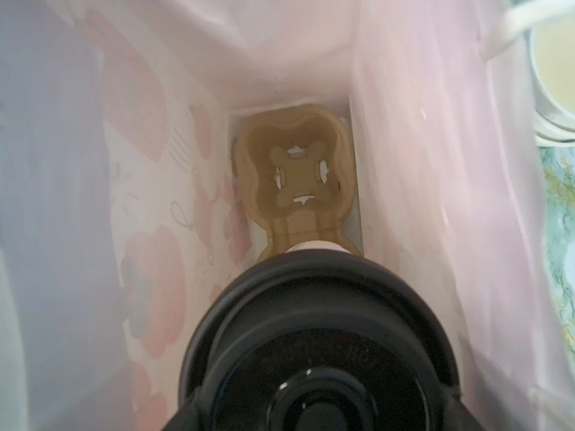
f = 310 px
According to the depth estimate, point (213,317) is nine centimetres from the camera.
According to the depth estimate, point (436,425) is seven centimetres from the camera.
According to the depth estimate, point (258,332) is eight centimetres from the camera.
